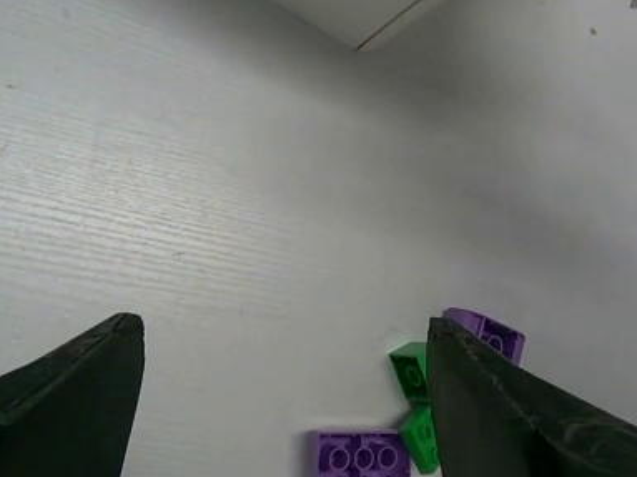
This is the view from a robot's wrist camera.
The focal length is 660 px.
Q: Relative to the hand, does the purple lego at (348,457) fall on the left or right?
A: Right
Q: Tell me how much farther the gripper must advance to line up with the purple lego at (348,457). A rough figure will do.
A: 7 centimetres
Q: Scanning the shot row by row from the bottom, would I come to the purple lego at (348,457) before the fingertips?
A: Yes
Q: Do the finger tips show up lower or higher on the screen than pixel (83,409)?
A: Higher
